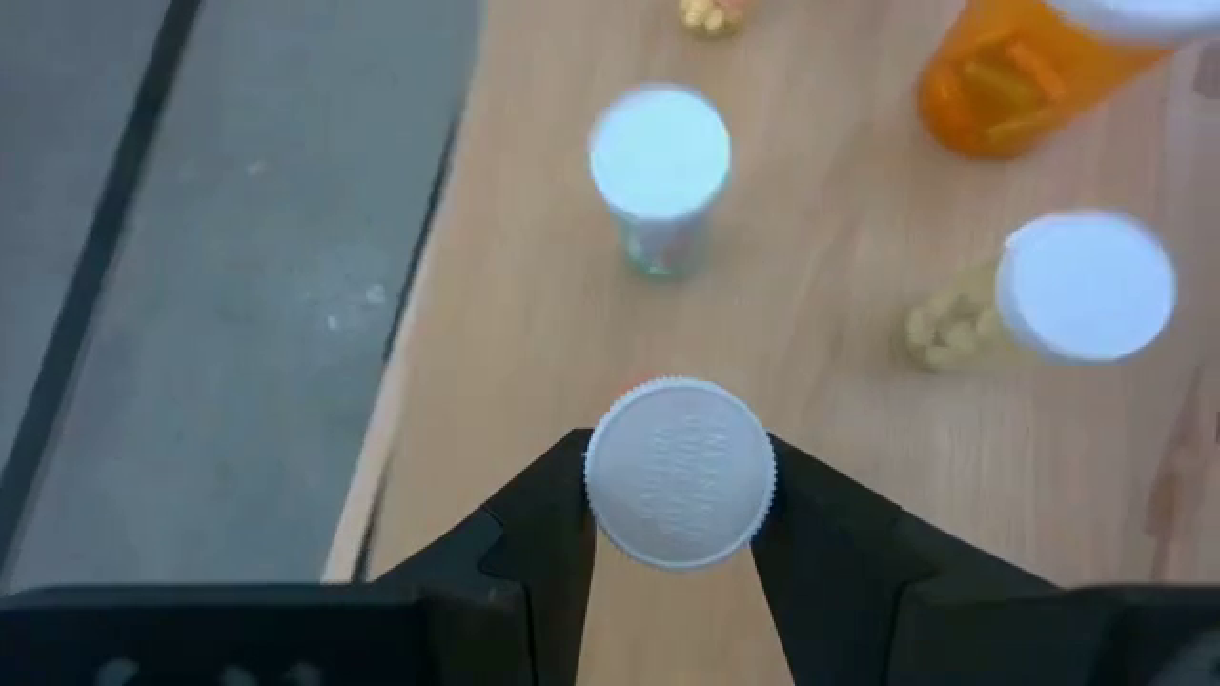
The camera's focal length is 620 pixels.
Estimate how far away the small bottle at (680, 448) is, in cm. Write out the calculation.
Actual size ~ 2.6 cm
Endpoints: (680, 378), (680, 568)
Apparent size = 568 - 378 = 190 px
Distance = focal length * actual size / apparent size = 620 * 2.6 / 190 = 8.5 cm
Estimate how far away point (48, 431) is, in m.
1.23
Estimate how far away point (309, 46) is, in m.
1.26
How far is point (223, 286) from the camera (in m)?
1.22
